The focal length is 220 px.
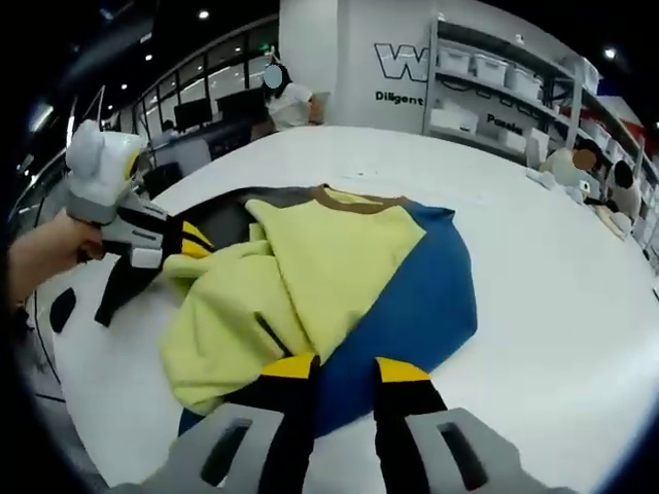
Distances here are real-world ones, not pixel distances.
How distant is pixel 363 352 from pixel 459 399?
8.0 cm

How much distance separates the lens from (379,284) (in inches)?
7.06

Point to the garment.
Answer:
[309,268]

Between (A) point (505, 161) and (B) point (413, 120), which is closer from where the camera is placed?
(A) point (505, 161)

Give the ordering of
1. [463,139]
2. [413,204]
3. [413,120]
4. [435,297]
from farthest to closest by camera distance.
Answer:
[413,120] → [463,139] → [413,204] → [435,297]

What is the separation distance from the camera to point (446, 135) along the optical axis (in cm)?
179.5

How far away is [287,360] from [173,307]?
152 millimetres

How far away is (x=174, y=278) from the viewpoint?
0.142 metres

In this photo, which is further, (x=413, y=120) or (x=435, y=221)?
(x=413, y=120)

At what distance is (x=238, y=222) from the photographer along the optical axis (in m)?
0.253

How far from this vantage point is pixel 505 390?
10.7 cm

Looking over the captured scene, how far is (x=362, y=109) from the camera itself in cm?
205.5

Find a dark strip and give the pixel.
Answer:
(108,293)

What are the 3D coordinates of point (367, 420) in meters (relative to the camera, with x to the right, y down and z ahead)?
(0.016, 0.101, 0.107)

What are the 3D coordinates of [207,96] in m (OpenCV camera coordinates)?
(-2.426, -2.922, 2.533)

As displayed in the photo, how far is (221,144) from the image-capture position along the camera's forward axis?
1.613m

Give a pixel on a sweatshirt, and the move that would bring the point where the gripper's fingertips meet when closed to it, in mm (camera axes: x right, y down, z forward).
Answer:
[422, 309], offset (46, -19, 17)

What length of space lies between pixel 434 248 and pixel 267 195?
0.800 feet

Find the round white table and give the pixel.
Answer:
(556, 309)

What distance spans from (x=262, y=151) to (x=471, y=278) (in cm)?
62.0

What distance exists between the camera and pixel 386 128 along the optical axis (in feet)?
6.996
